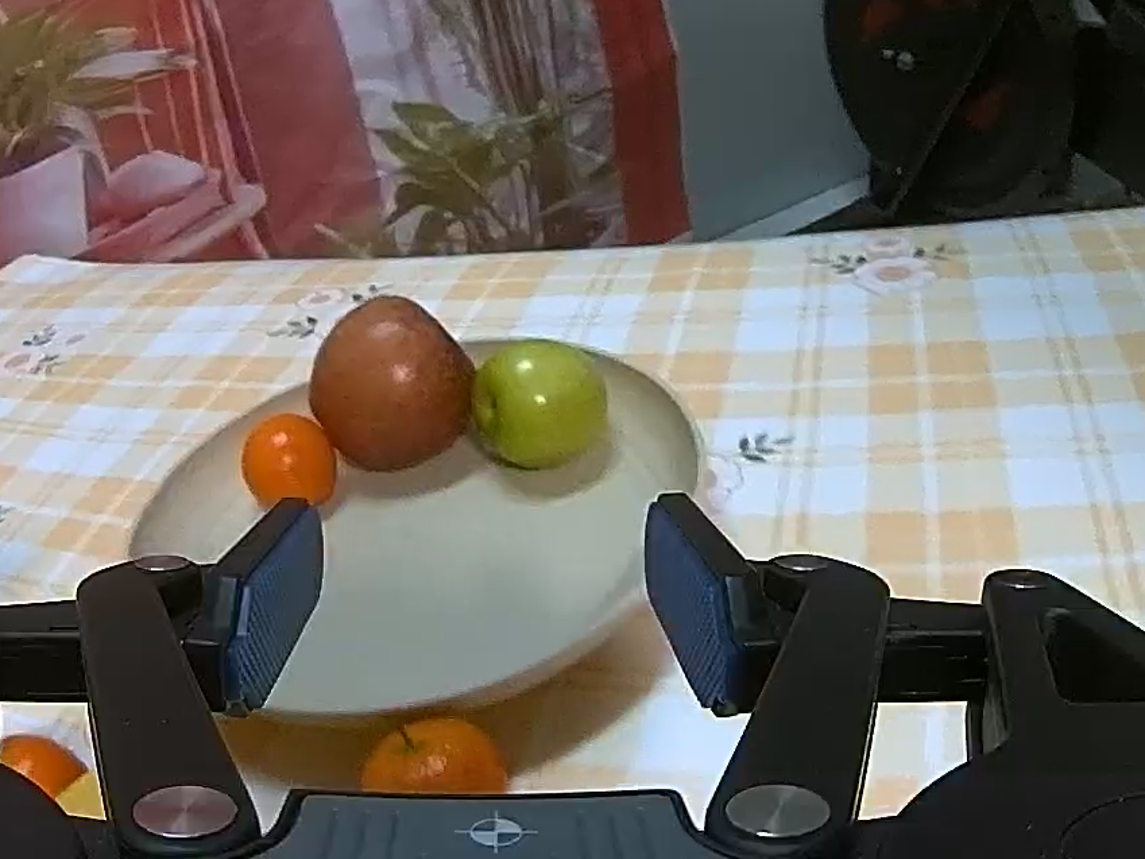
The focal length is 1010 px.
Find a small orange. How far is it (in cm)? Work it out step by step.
Pixel: (286, 460)
Opposite edges: (240, 459), (336, 459)
Size in pixels = 336 - 240 = 96 px
Real size ~ 3.5 cm
Depth = focal length * real size / size in pixels = 1010 * 3.5 / 96 = 36.8 cm
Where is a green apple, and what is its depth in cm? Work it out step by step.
Pixel: (541, 394)
Opposite edges: (472, 404), (606, 404)
Size in pixels = 606 - 472 = 134 px
Real size ~ 4.6 cm
Depth = focal length * real size / size in pixels = 1010 * 4.6 / 134 = 34.7 cm
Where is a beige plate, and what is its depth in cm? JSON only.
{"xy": [474, 576], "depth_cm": 31.6}
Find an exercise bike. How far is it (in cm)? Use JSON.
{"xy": [998, 46], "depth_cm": 115.5}
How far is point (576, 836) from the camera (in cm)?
5.6
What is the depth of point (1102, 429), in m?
0.30
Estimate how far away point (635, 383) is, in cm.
35.8
